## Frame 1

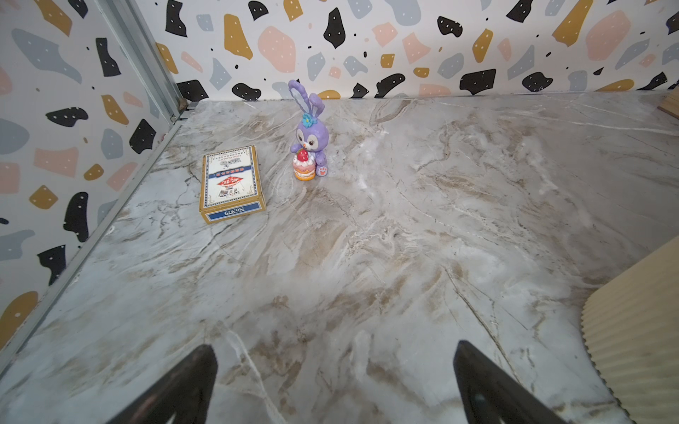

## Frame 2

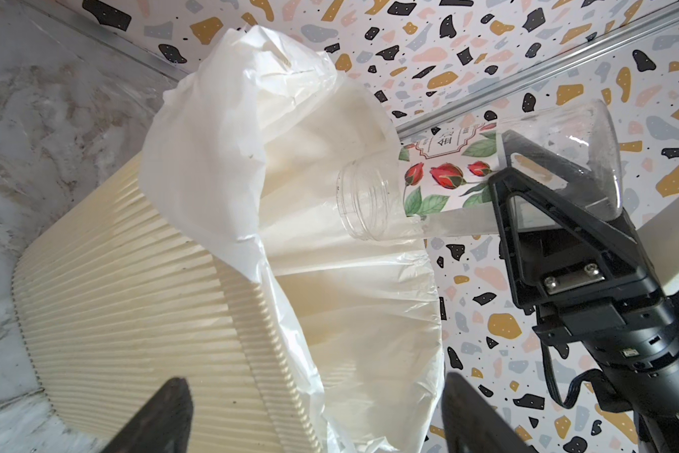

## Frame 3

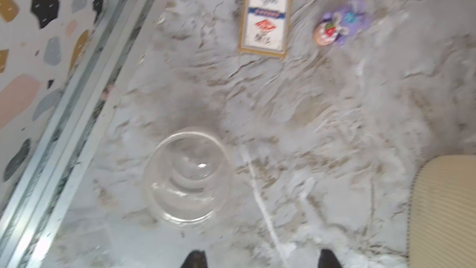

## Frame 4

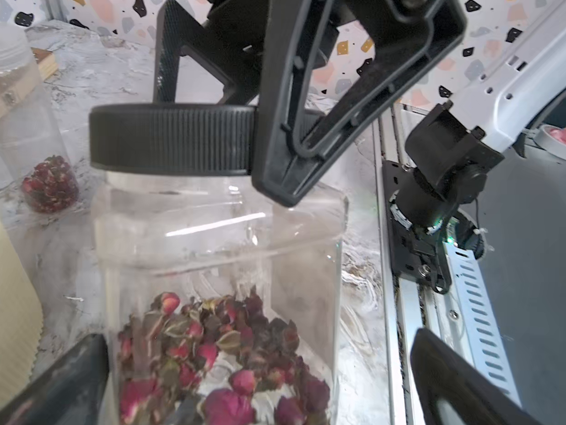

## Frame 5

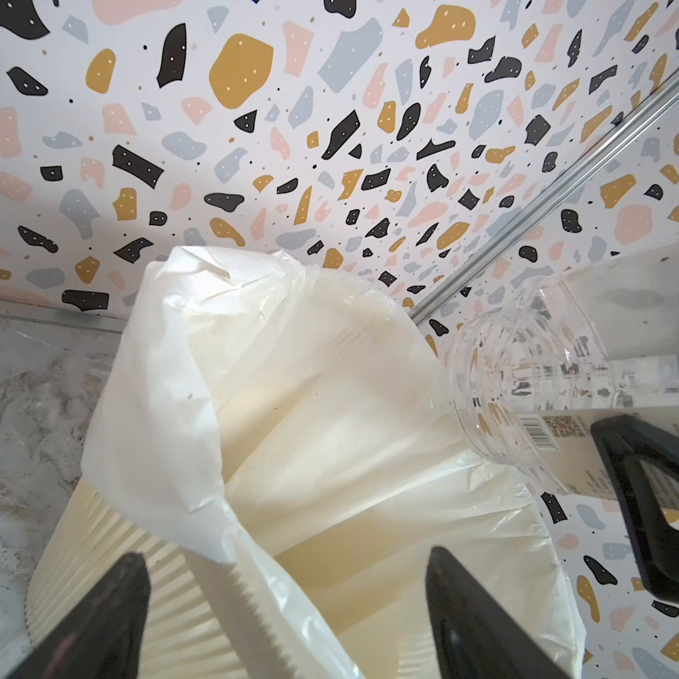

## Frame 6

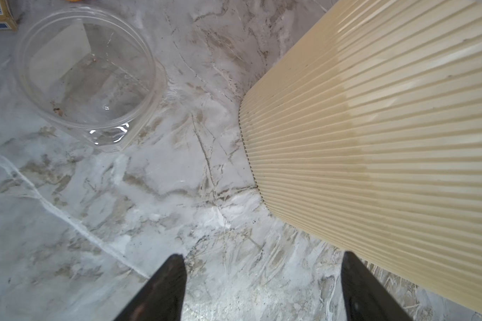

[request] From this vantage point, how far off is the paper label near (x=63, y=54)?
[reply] 246 mm
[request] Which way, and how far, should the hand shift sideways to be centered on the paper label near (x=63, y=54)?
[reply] 208 mm to the left
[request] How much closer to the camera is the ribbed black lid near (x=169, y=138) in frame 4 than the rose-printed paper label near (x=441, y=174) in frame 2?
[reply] 109 mm
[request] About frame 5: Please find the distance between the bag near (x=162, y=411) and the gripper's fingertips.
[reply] 58 mm
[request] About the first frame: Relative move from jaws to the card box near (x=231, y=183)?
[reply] 108 mm to the left, 9 mm up, 176 mm forward
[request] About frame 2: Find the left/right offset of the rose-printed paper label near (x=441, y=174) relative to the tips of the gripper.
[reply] 69 mm to the right
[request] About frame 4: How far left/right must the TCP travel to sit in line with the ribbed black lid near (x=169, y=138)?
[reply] 24 mm to the left
